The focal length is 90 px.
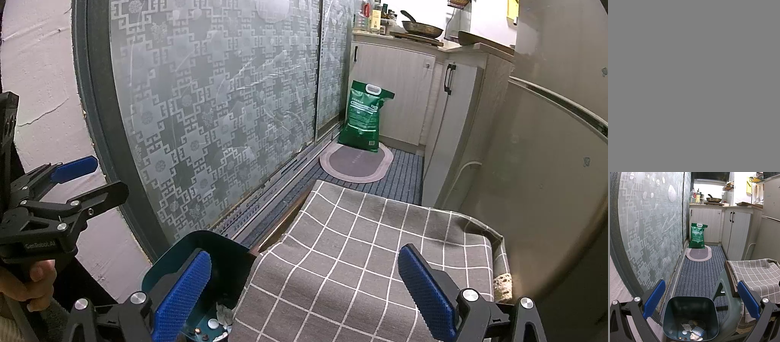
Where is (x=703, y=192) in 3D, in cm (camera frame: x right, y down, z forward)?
(15.0, -136.8, 155.3)

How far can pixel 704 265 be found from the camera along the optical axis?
3.669ft

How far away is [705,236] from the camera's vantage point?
5.191 feet

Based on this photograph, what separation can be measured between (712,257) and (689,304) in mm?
929

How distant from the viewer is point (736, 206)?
80.5 centimetres

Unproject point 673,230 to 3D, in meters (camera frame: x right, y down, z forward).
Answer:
(-0.187, -0.222, 0.727)

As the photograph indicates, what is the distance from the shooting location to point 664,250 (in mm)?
572

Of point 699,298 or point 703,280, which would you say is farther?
point 703,280

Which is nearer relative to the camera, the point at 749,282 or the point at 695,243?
the point at 749,282

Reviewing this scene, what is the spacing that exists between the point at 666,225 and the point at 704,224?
1025 millimetres

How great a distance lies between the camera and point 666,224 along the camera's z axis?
57.1cm

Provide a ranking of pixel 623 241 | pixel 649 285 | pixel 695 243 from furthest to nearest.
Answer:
1. pixel 695 243
2. pixel 649 285
3. pixel 623 241

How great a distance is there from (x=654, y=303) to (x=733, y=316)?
0.270m

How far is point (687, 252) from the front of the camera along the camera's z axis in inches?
54.39

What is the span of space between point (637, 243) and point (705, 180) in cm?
196.7

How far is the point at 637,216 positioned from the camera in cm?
26.0

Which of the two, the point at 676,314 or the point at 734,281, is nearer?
the point at 734,281

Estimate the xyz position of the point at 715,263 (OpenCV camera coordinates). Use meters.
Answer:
(0.267, 0.085, 1.163)

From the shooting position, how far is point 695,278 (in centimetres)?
92.6

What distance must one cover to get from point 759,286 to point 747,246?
21.04 inches

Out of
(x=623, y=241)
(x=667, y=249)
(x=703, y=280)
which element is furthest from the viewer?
(x=703, y=280)

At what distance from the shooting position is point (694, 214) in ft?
4.530

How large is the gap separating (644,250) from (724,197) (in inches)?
75.75
